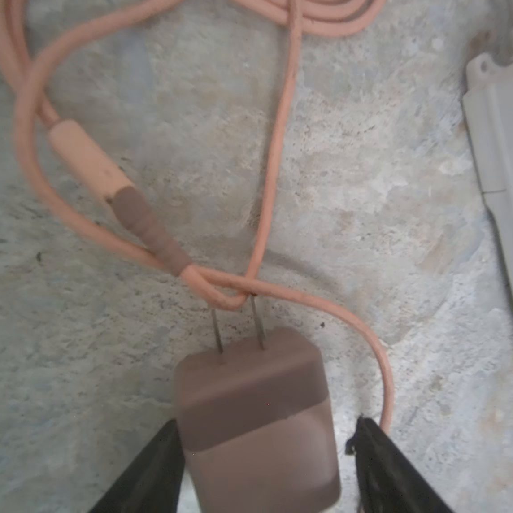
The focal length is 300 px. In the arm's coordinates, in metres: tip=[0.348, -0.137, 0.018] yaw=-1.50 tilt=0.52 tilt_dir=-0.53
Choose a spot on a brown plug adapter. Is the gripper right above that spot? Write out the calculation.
Brown plug adapter: pixel (250, 384)
Where the gripper would land: (268, 434)
Error right in the image ≈ -0.009 m
Error up in the image ≈ 0.022 m
Image right, in the arm's axes = (cos(yaw), sin(yaw)) = (cos(-1.50), sin(-1.50)) = (0.071, -0.997)
Image up, in the arm's axes = (-sin(yaw), cos(yaw)) = (0.997, 0.071)
Move = error right × image right + error up × image up = -0.009 × (0.071, -0.997) + 0.022 × (0.997, 0.071) = (0.021, 0.011) m
Target = tip + move = (0.348, -0.137) + (0.021, 0.011) = (0.369, -0.126) m
Distance to move = √(0.021² + 0.011²) = 0.024 m
Lined up (within 0.02 m)? 0.024 ≥ 0.02, so no
